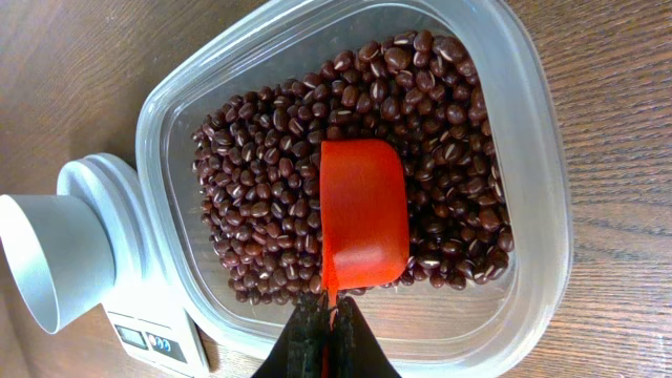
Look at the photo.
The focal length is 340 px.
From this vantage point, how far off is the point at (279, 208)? Roughly 138 millimeters.
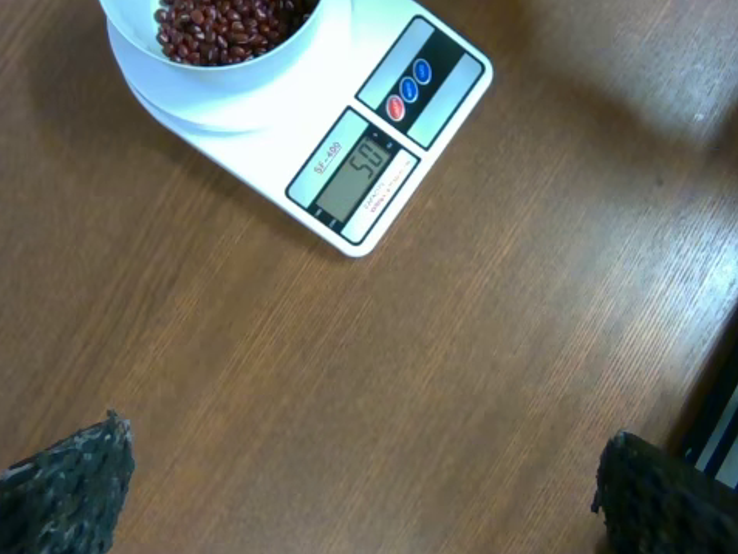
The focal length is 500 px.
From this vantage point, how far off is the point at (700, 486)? Roughly 72 millimeters.
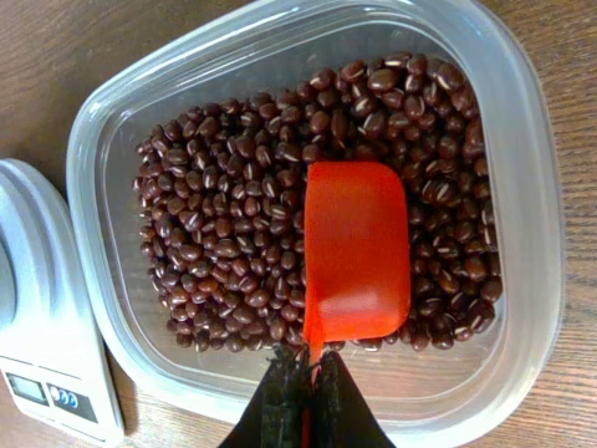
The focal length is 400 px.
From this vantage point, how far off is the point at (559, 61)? Roughly 127 millimeters.
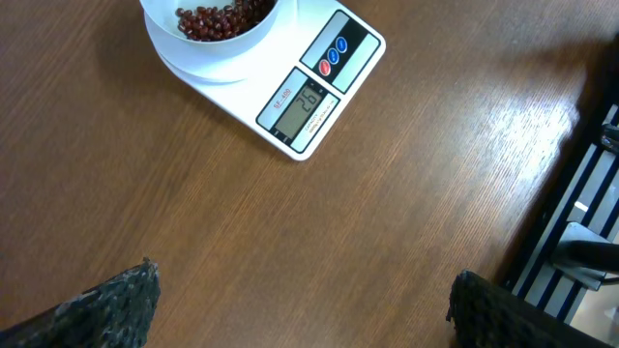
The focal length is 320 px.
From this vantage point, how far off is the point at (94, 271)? Roughly 306 millimeters.
